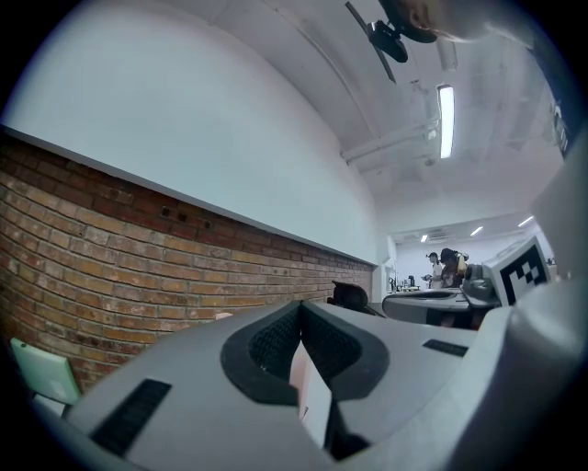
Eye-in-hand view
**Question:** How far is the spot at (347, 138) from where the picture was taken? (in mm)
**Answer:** 1737mm.

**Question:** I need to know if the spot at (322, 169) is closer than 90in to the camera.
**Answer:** yes

